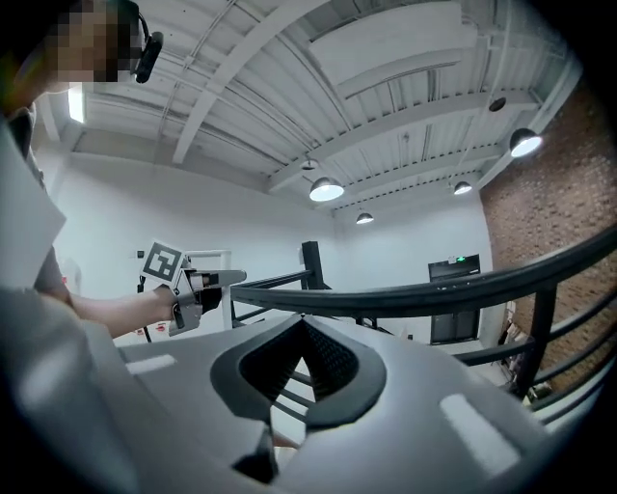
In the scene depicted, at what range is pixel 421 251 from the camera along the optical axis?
14.047ft

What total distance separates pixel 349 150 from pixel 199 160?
8.248 feet

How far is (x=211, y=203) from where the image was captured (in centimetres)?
210.1

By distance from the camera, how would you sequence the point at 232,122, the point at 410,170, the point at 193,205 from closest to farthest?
the point at 232,122 → the point at 193,205 → the point at 410,170

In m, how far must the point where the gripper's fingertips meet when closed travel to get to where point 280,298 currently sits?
0.492

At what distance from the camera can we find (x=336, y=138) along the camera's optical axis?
2126mm

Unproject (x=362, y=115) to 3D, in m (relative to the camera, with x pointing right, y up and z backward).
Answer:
(0.863, 1.920, -1.674)

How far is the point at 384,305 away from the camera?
0.343m

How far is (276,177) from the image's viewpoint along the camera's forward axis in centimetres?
297.0

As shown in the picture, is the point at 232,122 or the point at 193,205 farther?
the point at 193,205

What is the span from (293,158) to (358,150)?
129.6cm

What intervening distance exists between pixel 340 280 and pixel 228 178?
16.426 feet

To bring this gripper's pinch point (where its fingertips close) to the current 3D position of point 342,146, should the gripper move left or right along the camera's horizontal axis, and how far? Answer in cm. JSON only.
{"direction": "right", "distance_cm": 63.5}

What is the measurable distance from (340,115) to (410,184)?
4.017 meters

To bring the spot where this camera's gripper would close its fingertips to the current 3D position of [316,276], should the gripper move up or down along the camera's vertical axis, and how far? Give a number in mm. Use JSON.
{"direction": "down", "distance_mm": 334}

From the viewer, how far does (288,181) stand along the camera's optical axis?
2891mm

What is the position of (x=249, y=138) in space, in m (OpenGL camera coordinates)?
(-0.865, 1.658, -1.922)

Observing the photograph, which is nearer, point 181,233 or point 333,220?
point 181,233

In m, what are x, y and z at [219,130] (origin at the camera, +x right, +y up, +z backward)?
(-1.234, 1.645, -1.624)

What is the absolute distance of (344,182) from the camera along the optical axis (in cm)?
385.2

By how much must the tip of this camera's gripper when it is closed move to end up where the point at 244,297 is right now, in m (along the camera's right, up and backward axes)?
(-0.313, -0.236, -0.617)

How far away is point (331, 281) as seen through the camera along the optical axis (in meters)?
4.916

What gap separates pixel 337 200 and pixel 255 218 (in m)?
2.798

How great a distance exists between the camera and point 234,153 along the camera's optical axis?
7.125ft

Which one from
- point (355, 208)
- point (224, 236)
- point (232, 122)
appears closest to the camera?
point (232, 122)

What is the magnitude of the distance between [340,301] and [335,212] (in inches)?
236.51

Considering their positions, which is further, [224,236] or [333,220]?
[333,220]
